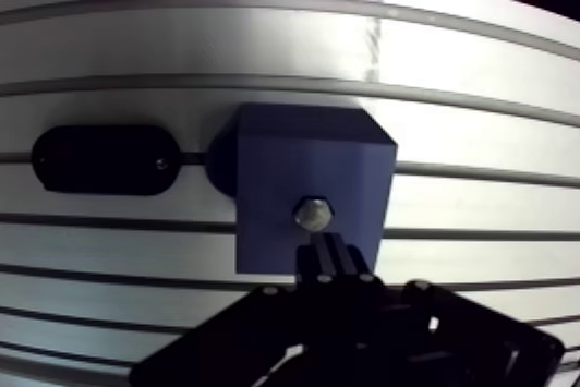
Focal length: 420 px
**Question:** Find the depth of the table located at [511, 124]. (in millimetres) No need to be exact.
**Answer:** 245 mm.

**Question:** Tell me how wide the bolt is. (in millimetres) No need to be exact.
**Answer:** 18 mm.

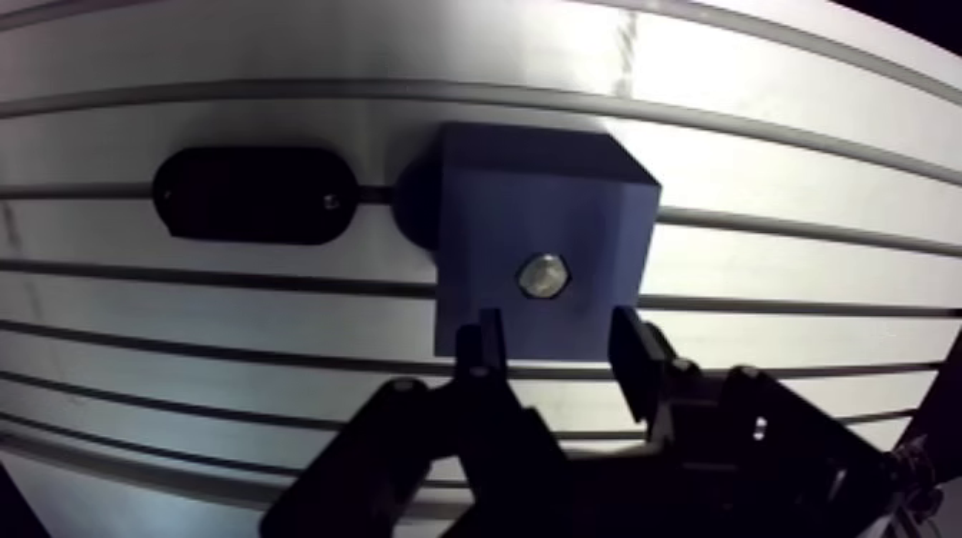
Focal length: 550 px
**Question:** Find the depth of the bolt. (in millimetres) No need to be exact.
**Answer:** 191 mm.

